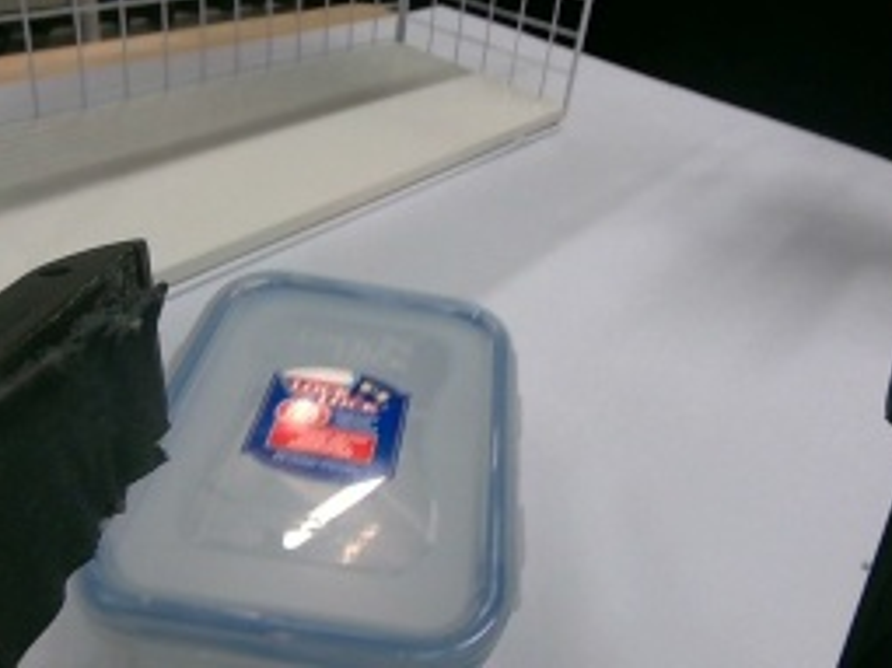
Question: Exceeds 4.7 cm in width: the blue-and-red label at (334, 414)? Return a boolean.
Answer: false

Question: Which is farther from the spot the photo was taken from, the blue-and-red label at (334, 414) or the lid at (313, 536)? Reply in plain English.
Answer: Measured from the camera, the farther of the blue-and-red label at (334, 414) and the lid at (313, 536) is the blue-and-red label.

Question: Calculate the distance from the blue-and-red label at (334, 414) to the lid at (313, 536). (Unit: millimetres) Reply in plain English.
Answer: The vector from the blue-and-red label at (334, 414) to the lid at (313, 536) has a length of 36 mm.

